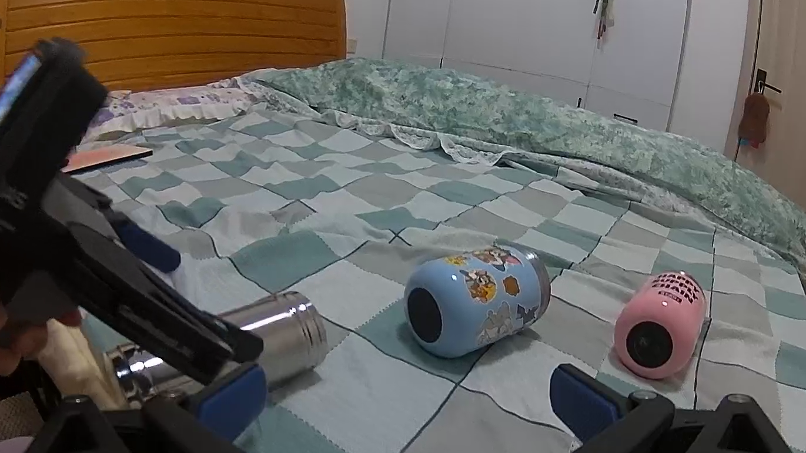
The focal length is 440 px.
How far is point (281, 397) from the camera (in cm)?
29.3
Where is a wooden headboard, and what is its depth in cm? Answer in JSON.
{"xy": [169, 22], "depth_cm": 132.9}
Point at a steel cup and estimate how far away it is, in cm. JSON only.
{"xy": [286, 334], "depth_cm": 29.5}
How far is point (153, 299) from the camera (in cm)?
14.9
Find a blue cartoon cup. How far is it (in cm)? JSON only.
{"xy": [477, 301], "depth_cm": 33.5}
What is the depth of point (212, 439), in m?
0.069
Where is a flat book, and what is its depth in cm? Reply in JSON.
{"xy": [110, 157], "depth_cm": 78.0}
